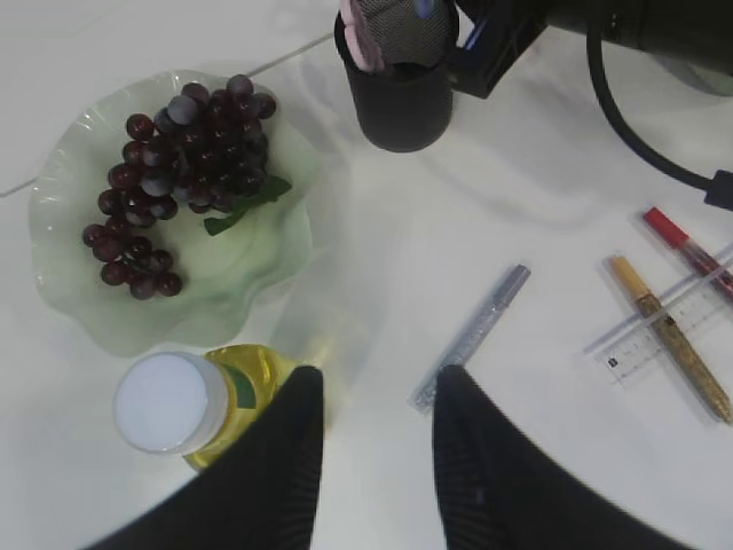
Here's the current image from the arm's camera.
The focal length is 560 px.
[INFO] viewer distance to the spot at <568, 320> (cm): 41.1
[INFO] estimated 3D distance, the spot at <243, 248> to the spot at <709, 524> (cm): 37.7
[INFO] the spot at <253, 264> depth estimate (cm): 44.5
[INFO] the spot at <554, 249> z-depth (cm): 42.7
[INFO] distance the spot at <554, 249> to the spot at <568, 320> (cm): 5.4
